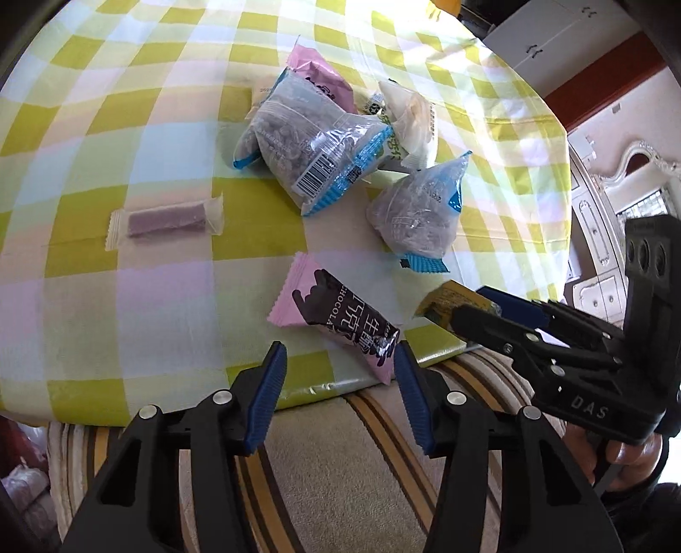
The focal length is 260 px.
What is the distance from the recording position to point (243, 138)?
12.8 cm

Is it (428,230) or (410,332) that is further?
(410,332)

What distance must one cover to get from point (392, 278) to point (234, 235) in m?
0.107

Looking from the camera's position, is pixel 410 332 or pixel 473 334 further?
pixel 410 332

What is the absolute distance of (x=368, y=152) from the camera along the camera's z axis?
148mm

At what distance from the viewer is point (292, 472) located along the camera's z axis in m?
0.091

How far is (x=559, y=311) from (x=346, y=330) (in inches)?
5.79

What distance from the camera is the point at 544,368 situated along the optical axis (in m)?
0.085

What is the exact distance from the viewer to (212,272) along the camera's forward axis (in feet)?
0.414

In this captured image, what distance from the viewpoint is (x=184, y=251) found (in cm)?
12.1

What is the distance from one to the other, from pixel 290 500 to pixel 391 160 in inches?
7.74

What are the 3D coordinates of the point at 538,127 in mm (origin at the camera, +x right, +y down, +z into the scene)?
(388, -306, 337)

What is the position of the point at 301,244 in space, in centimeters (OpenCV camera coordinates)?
(-2.4, -2.3, 15.5)

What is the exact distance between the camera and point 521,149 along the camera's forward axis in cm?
36.5

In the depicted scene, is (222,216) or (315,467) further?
(222,216)

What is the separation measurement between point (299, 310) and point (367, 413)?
0.067 meters

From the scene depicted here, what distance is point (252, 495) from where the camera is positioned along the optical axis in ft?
0.254

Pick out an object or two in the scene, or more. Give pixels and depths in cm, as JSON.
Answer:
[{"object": "pink packet", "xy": [324, 81], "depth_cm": 14.7}, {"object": "small purple bar", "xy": [166, 221], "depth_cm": 11.3}, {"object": "striped cushion", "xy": [341, 468], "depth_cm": 9.7}, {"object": "pink-and-black chocolate bar", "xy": [336, 319], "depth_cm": 12.5}]
